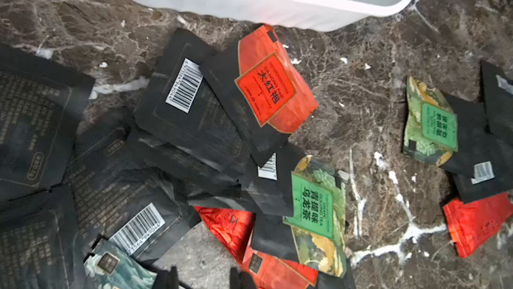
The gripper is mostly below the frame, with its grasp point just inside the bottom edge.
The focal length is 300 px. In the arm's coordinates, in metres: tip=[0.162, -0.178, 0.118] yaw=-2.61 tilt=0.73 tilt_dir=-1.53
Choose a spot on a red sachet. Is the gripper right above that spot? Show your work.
Red sachet: pixel (475, 220)
Where the gripper would land: (148, 226)
Offset right in the picture ≈ 0.331 m
Offset up in the picture ≈ -0.017 m, after correcting for the viewing angle (in raw pixels, the point is above the landing spot)
Picture right, in the arm's axes = (cos(yaw), sin(yaw)) = (cos(-2.61), sin(-2.61)) = (-0.862, -0.507)
Picture up, in the arm's axes = (-sin(yaw), cos(yaw)) = (0.507, -0.862)
Move = offset right × picture right + offset up × picture up = 0.331 × (-0.862, -0.507) + (-0.017) × (0.507, -0.862) = (-0.294, -0.153) m
New position = tip + move = (0.162, -0.178) + (-0.294, -0.153) = (-0.132, -0.331) m
Length of the move = √((-0.294)² + (-0.153)²) = 0.331 m
Lined up (within 0.02 m)? 0.331 ≥ 0.02, so no
